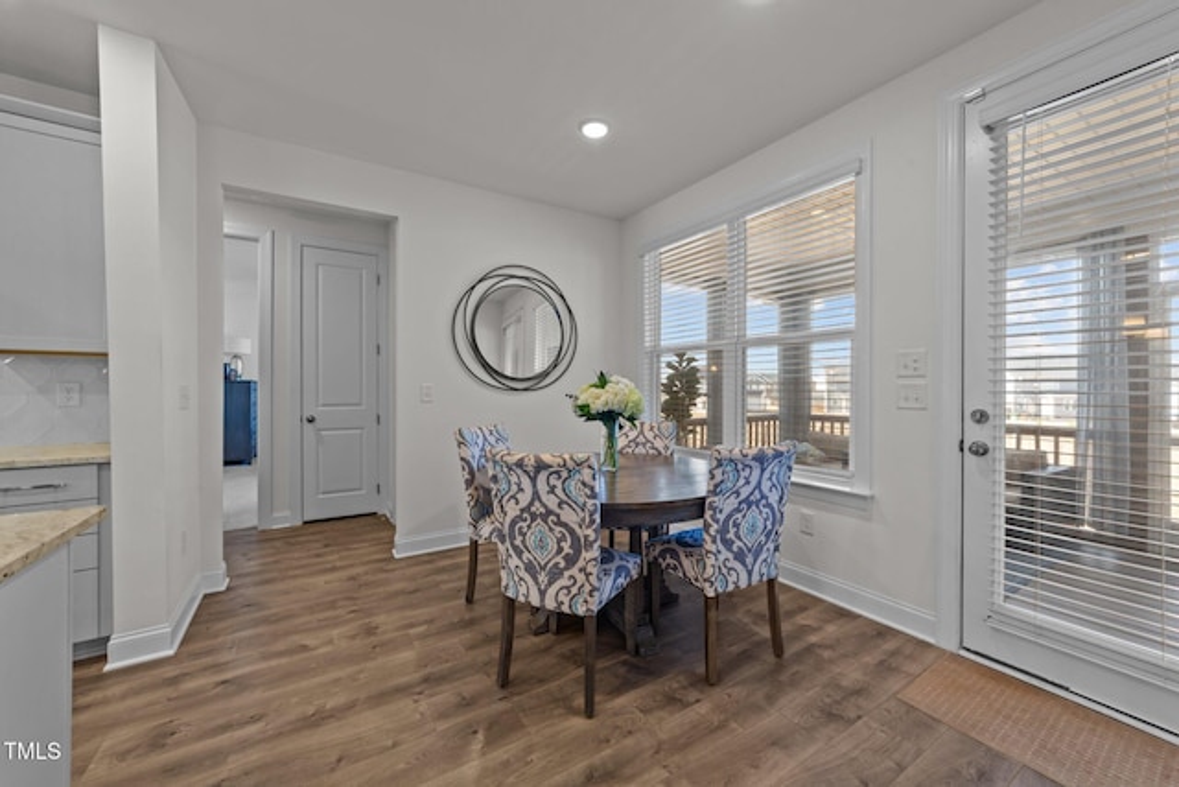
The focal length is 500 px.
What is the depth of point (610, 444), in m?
2.514
